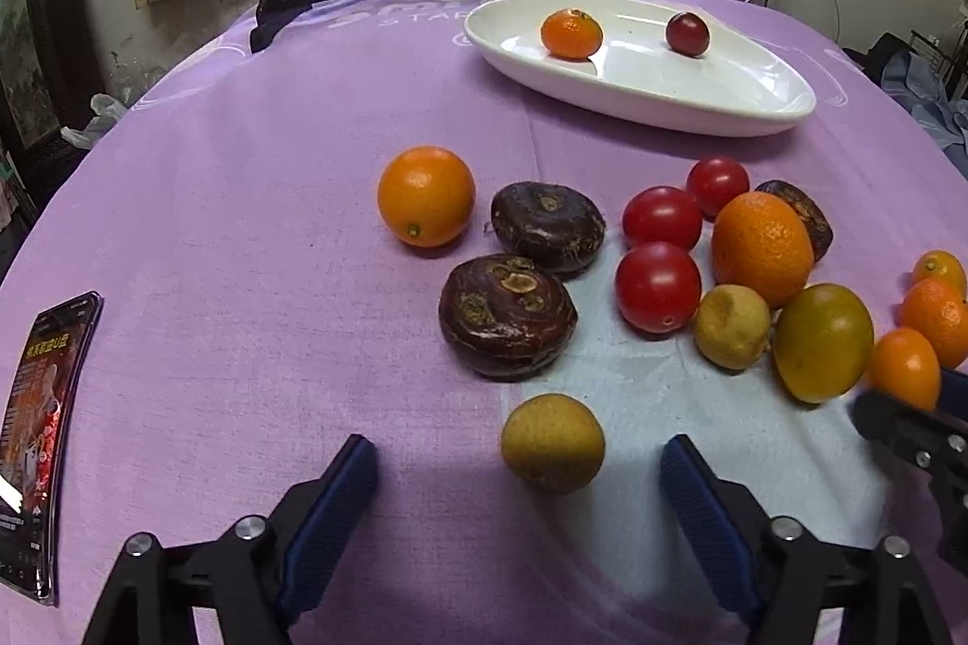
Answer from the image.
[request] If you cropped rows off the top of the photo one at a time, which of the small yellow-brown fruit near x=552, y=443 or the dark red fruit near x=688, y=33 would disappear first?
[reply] the dark red fruit
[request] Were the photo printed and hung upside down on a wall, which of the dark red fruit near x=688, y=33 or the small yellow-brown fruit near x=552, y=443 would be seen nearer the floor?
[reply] the dark red fruit
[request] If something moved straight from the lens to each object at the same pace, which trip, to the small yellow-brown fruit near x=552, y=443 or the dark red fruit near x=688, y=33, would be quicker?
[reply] the small yellow-brown fruit
